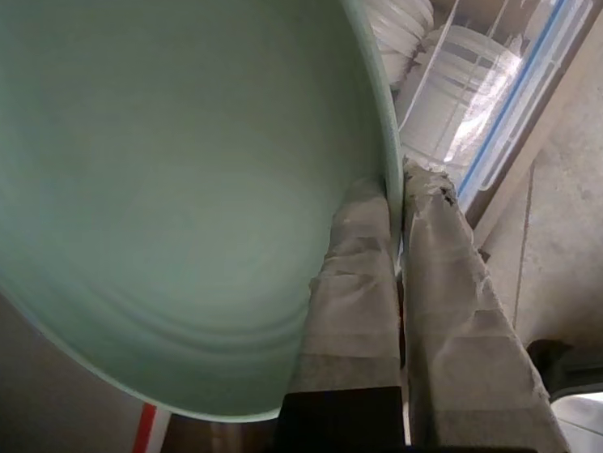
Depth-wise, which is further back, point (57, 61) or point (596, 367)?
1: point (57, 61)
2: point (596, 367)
2
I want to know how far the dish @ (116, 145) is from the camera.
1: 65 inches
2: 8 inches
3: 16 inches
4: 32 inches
2
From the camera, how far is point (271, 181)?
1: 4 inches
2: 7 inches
2
